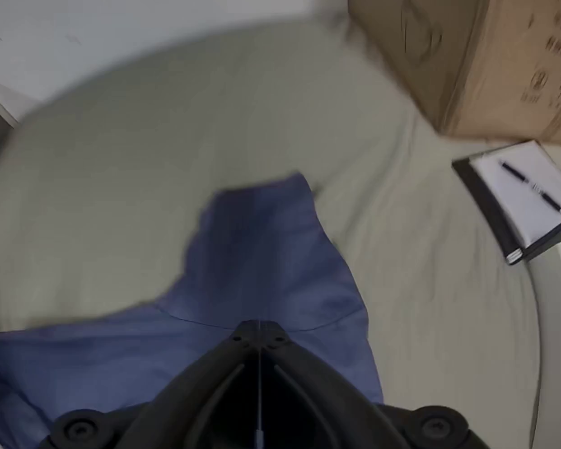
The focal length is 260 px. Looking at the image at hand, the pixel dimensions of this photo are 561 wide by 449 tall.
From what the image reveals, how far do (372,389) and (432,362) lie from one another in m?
0.070

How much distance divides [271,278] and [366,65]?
45.7cm

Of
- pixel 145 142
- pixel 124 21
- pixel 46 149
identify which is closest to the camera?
pixel 145 142

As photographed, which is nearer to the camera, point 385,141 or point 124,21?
point 385,141

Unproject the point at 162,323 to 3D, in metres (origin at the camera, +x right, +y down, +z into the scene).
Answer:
(-0.131, 0.113, 0.257)

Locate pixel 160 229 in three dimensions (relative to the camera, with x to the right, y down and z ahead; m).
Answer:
(-0.158, 0.008, 0.315)

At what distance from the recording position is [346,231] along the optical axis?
11.38 inches

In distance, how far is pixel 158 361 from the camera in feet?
0.782

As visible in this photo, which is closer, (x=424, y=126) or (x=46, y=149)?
(x=424, y=126)

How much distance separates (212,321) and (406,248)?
0.228 m

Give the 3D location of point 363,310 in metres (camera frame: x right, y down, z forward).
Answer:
(0.086, 0.088, 0.246)

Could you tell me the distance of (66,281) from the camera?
29.5cm

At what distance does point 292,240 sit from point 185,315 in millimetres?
145

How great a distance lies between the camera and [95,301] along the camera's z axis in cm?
27.7

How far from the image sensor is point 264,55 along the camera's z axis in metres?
0.495

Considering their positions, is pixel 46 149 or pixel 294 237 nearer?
pixel 294 237

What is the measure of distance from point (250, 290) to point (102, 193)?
1.031 ft

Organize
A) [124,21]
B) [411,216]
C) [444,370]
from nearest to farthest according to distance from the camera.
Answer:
1. [444,370]
2. [411,216]
3. [124,21]

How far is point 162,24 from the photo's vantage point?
0.595 metres

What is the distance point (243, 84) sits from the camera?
0.444 metres

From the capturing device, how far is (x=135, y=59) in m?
0.630

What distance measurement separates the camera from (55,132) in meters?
0.516

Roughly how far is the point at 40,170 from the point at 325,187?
67.3cm
